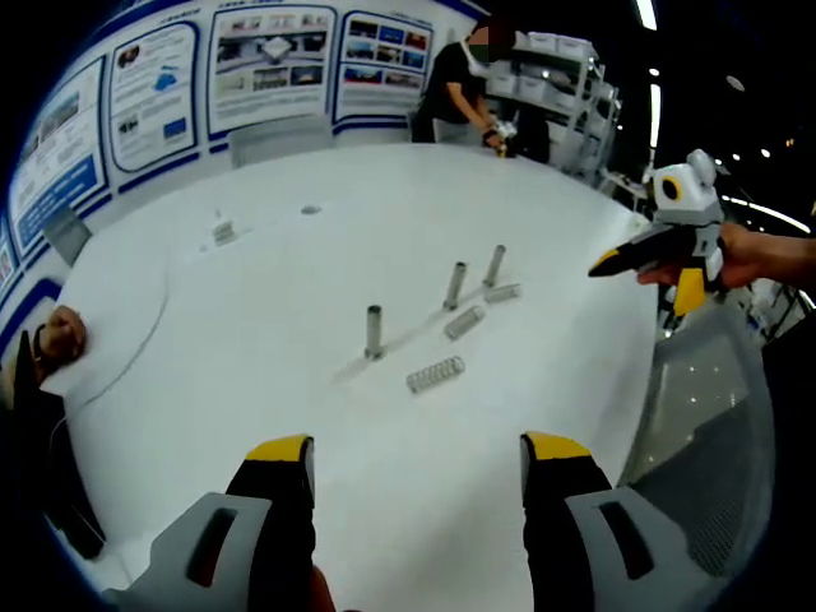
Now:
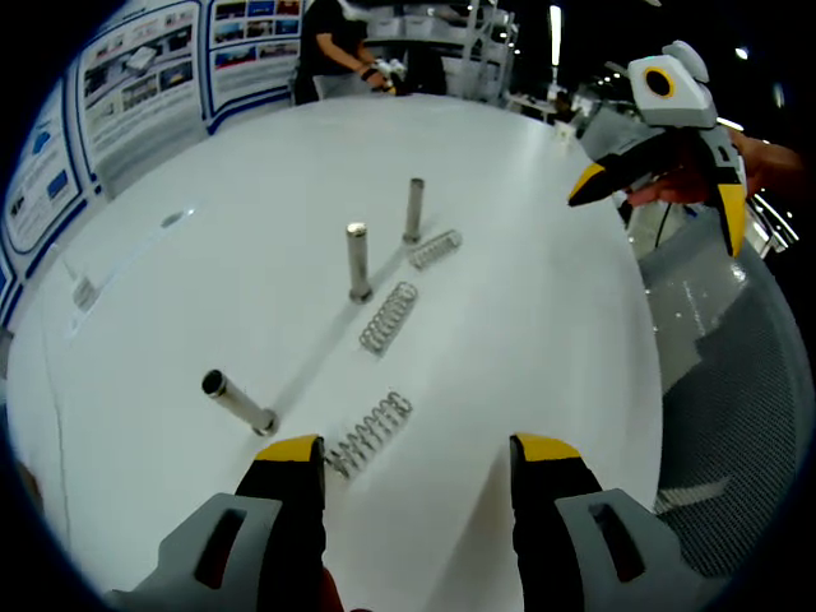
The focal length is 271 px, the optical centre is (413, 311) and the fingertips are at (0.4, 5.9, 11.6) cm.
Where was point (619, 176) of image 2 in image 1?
[630, 260]
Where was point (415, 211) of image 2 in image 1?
[495, 265]
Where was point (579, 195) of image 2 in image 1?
[595, 270]
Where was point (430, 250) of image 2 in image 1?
[498, 294]
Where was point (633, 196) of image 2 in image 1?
[640, 277]
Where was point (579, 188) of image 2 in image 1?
[597, 265]
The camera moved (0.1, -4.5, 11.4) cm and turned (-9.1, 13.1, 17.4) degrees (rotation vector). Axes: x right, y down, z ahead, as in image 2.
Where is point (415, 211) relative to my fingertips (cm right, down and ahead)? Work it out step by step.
In image 1: (495, 265)
Lens distortion: small
With the camera's turn undone = (495, 265) rotated by (9.1, -13.1, -17.4) degrees = (410, 208)
Disparity in x = 410 − 415 = -5 px, too small to triangulate
Depth ≈ 20.8 cm
Right of the camera ≈ 0.2 cm
Down from the camera ≈ -8.1 cm
From the fingertips = (right, down, depth) − fingertips = (0.2, -8.1, 20.8) − (0.4, 5.9, 11.6) = (-0.2, -14.0, 9.2) cm
Between the fingers? no
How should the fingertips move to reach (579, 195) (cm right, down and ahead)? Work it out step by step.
In image 1: (595, 270)
Lens distortion: too large to triangulate
Depth ≈ 17.3 cm
Right of the camera ≈ 13.4 cm
Down from the camera ≈ -9.3 cm
From the fingertips = (right, down, depth) − fingertips = (13.4, -9.3, 17.3) − (0.4, 5.9, 11.6) = (13.0, -15.2, 5.7) cm
Between the fingers? no
